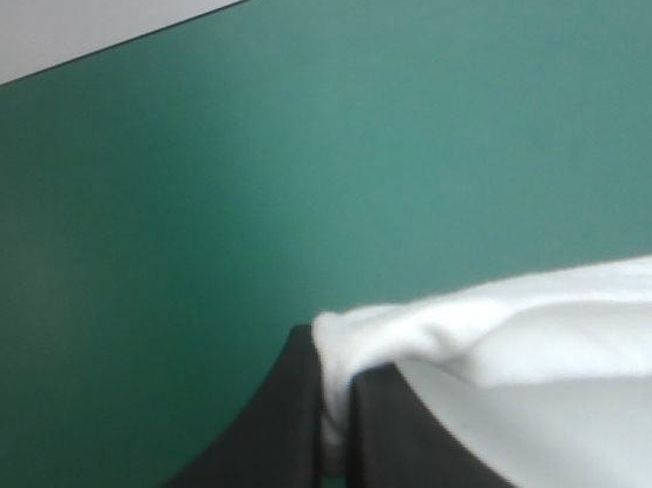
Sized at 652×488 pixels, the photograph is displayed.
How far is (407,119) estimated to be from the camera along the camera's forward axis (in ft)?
0.954

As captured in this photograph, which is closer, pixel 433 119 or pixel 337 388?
pixel 337 388

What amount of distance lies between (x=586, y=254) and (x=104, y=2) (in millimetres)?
292

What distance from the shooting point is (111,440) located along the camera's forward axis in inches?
10.34

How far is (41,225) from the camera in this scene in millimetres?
297

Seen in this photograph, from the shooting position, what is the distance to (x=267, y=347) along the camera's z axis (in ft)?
0.877

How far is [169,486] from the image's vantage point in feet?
0.221

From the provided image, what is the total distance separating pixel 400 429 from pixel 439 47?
260 mm

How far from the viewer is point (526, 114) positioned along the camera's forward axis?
0.284 metres

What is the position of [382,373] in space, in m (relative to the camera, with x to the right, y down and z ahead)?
(0.009, 0.021, 0.095)

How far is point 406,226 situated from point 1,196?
0.208 metres

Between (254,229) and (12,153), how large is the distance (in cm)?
14.0

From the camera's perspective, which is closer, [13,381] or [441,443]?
[441,443]

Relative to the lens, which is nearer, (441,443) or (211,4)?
(441,443)

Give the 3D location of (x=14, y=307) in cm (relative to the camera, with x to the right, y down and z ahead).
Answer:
(-14.7, 2.9, 28.1)

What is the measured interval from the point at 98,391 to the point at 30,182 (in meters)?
0.117

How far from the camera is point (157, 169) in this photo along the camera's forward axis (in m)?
0.300

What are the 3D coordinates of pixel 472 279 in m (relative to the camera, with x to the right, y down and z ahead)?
(0.067, 0.016, 0.266)

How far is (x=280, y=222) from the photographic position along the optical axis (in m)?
0.283

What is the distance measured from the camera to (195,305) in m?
0.276
